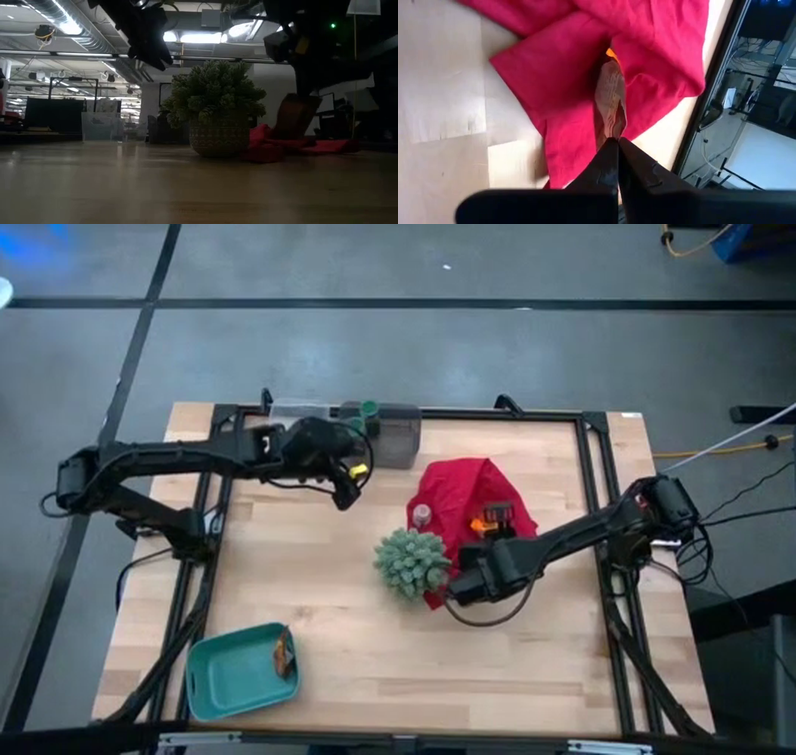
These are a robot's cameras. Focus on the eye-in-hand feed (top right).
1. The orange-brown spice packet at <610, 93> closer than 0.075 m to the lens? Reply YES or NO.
NO
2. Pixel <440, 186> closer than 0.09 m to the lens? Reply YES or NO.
NO
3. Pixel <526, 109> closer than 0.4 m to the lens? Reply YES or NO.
YES
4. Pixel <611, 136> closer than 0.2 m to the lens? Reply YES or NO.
YES
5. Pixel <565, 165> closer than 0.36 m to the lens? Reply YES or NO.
YES
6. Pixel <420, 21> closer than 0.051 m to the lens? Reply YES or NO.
NO
